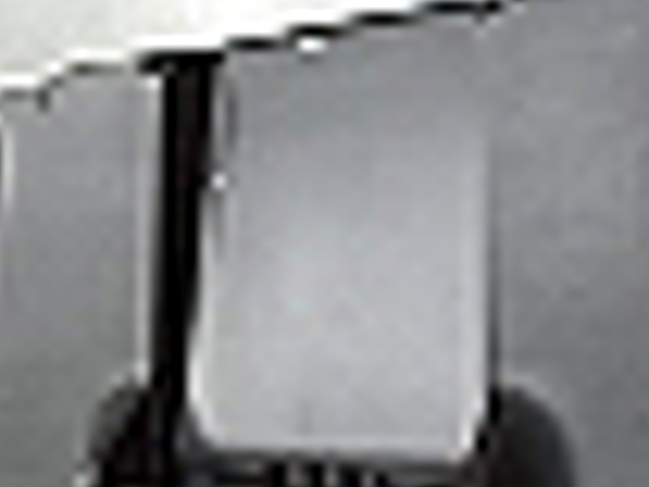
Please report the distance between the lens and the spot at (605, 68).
The spot at (605, 68) sits about 50.8 centimetres away.
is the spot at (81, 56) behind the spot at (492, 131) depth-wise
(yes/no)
yes
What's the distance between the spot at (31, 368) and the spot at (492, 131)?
31.2 centimetres
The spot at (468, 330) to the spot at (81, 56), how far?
57.7 centimetres or so.
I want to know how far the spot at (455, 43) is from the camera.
60.3 centimetres, roughly.
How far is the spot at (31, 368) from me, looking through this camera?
That's 66.6 centimetres.
